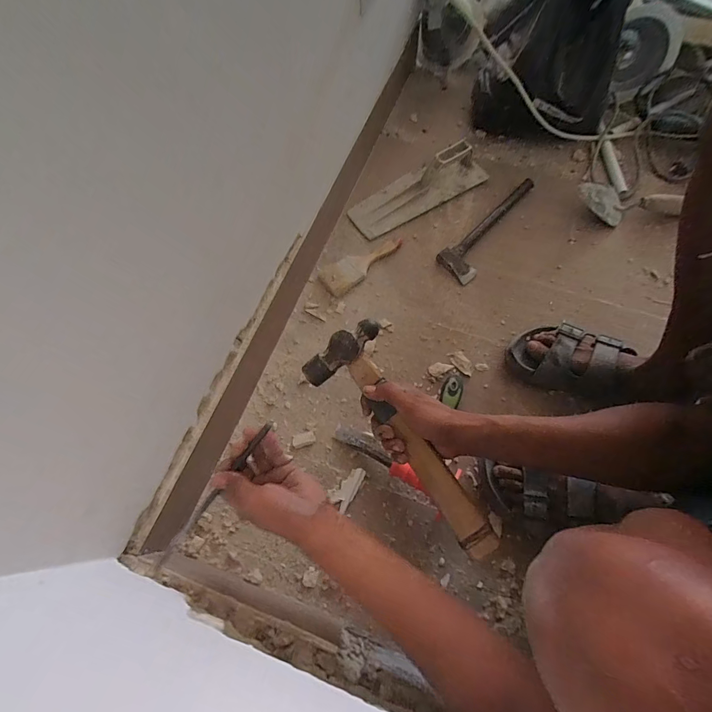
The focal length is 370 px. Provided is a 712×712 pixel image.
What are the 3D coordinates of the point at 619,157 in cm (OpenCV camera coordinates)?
(56.8, -42.7, 79.4)

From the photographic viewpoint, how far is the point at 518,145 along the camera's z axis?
31.52 inches

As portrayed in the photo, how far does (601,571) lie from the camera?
0.511 feet

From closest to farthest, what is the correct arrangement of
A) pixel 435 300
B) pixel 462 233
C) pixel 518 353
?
pixel 518 353 < pixel 435 300 < pixel 462 233

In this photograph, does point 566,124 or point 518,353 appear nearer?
point 518,353

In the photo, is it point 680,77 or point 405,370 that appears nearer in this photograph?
point 405,370

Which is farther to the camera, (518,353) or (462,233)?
(462,233)

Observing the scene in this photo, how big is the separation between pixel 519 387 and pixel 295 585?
45.4cm

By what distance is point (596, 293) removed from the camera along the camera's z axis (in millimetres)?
687

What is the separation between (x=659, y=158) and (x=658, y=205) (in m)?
0.139

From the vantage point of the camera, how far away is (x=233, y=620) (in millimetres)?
408

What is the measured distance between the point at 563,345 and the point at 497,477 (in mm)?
237

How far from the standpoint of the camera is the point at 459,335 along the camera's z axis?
2.142ft

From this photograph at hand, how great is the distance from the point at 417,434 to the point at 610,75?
3.262 feet

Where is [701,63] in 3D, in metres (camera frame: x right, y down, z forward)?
(0.752, -0.636, 0.803)

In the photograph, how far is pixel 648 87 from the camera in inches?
31.70

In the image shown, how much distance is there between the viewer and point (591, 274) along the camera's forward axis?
70.4 cm

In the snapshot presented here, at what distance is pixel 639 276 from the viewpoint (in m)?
0.693

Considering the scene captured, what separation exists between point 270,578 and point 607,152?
1046 millimetres

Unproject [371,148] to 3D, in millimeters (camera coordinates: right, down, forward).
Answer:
(37, -502, 891)

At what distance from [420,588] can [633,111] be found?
1.049 m

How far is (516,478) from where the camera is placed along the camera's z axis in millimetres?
515

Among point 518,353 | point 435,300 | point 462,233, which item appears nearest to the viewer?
point 518,353
